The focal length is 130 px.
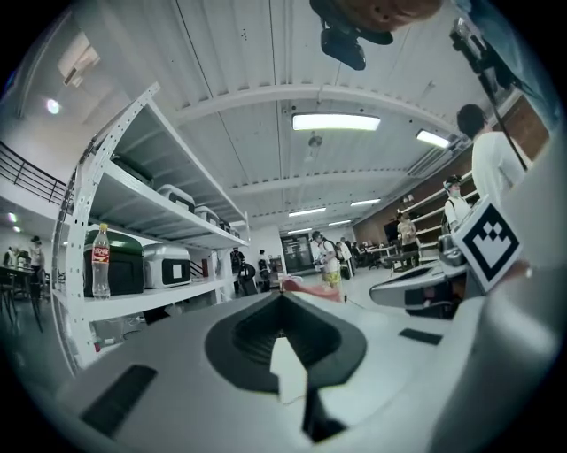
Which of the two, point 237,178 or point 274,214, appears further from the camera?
point 274,214

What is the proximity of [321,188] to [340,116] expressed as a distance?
2.415 metres

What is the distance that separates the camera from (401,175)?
3.018 meters

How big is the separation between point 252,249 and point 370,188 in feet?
15.713

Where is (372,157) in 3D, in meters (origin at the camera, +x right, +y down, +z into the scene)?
(2.045, -1.586, 2.481)

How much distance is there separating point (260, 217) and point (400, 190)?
5157 millimetres

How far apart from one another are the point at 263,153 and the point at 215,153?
795 millimetres

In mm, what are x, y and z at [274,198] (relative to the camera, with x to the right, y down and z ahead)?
(-226, -808, 3746)

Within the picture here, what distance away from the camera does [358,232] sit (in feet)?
16.459

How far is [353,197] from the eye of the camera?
14.286 feet

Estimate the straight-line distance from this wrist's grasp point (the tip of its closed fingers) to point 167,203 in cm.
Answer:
69.3

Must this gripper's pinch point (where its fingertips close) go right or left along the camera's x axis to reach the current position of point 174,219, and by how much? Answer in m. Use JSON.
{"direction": "left", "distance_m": 0.682}

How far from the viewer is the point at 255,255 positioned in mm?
4978

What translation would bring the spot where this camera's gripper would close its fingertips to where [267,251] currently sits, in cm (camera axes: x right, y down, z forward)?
(-54.8, 90.2, 491.9)

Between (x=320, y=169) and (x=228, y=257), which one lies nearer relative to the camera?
(x=228, y=257)

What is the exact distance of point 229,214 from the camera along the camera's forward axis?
1781 mm

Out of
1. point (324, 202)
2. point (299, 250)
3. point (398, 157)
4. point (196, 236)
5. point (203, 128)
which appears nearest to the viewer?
point (196, 236)

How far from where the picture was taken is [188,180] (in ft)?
3.073

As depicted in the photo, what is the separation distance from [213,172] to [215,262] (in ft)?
5.318

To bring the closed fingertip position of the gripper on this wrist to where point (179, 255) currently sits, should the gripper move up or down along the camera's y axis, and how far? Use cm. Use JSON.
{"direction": "down", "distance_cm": 12.2}

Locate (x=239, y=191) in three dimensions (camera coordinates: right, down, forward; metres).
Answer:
(-0.961, -0.802, 2.891)

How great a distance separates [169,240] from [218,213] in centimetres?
72.9

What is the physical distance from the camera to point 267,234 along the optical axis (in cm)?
521.9

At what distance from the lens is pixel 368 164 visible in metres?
2.729

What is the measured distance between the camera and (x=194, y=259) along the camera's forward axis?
4.108 m

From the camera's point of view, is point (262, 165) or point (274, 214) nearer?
point (262, 165)

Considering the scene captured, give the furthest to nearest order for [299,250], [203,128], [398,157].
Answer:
[299,250] → [398,157] → [203,128]
